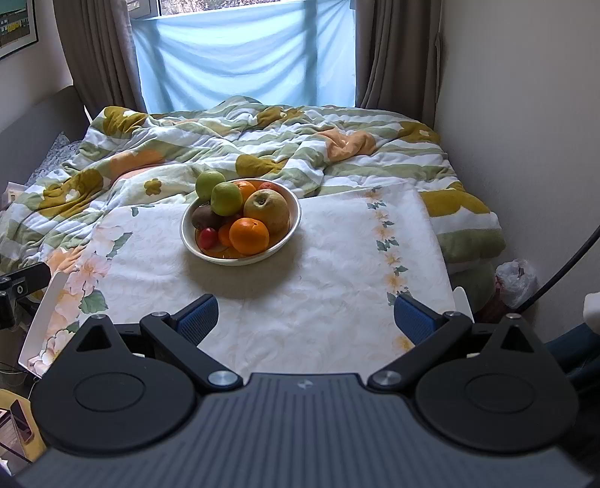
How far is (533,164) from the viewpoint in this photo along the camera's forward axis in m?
0.606

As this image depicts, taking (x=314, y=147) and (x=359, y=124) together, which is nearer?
(x=314, y=147)

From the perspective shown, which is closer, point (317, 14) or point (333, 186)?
point (333, 186)

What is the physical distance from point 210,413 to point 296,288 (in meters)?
0.336

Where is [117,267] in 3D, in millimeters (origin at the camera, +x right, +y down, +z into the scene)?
(-319, 63, 401)

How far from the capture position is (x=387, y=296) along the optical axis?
361 millimetres

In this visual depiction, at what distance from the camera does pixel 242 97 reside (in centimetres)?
133.9

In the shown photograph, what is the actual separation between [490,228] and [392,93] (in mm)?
1058

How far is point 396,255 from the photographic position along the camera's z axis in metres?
0.410

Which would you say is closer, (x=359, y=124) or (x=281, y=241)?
(x=281, y=241)

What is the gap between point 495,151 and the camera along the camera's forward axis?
80.5 cm

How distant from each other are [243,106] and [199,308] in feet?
4.358

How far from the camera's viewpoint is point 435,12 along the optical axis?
0.928 m

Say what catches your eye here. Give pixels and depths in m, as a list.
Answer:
- floral-clothed table (338, 270): 0.395 m
- kiwi (204, 218): 0.422 m
- yellow-brown pear-like fruit (267, 210): 0.407 m
- small red fruit (207, 237): 0.409 m
- plastic bag (516, 280): 0.648 m
- white bowl (296, 222): 0.421 m

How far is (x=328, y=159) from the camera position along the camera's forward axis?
0.928m

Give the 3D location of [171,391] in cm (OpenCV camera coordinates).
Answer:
(-2.8, 3.5, 4.8)

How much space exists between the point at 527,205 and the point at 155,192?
1.193 meters

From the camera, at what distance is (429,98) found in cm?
123.9
